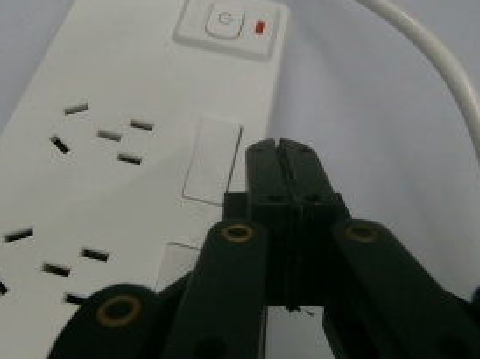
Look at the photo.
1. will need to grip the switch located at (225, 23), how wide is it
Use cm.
1.2 cm
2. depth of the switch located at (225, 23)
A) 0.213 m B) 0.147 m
B
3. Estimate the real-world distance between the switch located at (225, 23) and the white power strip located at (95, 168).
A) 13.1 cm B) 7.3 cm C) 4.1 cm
B
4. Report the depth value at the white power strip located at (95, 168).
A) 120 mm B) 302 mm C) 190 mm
A
